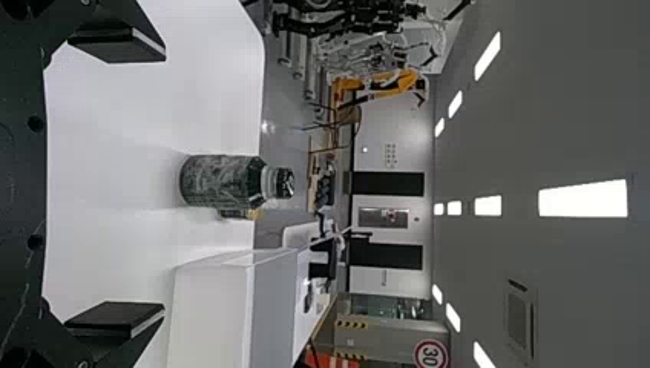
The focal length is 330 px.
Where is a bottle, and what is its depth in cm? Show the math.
Location: (226, 181)
Endpoints: (180, 182), (293, 182)
Size in the image = 293 - 180 = 113 px
Actual size ≈ 13.5 cm
Distance = focal length · actual size / size in the image = 330 · 13.5 / 113 = 39.4 cm
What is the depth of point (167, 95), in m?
0.373
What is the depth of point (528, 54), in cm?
386.2
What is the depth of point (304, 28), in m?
3.048
